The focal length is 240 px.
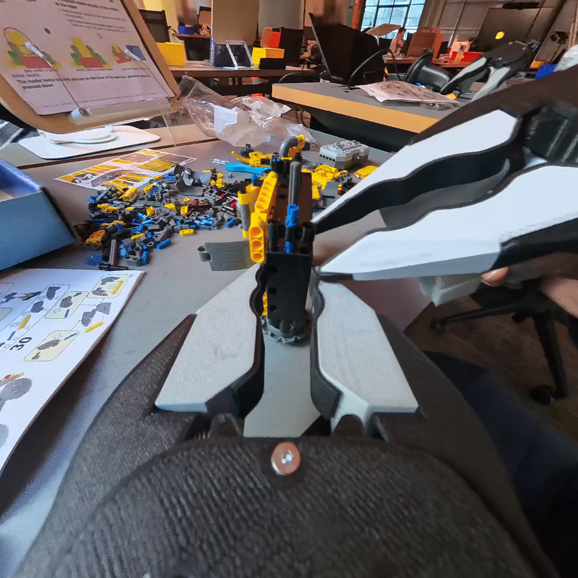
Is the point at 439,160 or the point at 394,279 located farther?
the point at 394,279

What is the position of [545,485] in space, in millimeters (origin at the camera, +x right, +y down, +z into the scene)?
(208, 159, 197)

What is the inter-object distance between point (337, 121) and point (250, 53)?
1.655m

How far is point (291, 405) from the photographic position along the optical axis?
158mm

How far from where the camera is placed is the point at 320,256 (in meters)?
0.274

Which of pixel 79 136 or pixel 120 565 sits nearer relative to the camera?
pixel 120 565

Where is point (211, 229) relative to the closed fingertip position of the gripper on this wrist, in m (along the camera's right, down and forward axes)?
(-0.096, -0.059, 0.149)

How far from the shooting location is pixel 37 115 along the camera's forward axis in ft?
1.132

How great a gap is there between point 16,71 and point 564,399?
1603 millimetres

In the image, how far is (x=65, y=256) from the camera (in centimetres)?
25.0

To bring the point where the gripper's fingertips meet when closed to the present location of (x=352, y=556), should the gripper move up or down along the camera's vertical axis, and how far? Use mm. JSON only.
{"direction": "down", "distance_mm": 57}

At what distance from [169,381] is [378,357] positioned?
63 millimetres

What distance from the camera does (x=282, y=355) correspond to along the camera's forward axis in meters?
0.183

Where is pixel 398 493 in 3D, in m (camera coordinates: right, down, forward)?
(0.020, 0.038, 0.045)

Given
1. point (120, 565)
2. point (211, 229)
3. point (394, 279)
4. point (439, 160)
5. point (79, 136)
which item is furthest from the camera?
point (79, 136)

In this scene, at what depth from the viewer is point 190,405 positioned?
0.208ft

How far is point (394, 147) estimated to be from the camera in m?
0.609

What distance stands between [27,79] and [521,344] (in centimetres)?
159.7

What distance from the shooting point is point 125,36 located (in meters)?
0.462

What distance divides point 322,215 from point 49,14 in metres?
0.588

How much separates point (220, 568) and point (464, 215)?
0.378 ft

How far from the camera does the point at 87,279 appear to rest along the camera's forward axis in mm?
227

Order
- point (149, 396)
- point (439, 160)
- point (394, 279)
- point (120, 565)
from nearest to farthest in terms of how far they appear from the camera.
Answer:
1. point (120, 565)
2. point (149, 396)
3. point (439, 160)
4. point (394, 279)

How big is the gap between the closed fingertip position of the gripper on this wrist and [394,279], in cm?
14.8

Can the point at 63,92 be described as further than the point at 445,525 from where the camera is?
Yes

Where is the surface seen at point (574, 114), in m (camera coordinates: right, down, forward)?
(0.110, -0.067, 0.093)

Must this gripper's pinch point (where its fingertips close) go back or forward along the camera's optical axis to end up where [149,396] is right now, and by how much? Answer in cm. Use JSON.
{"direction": "back", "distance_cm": 8.7}
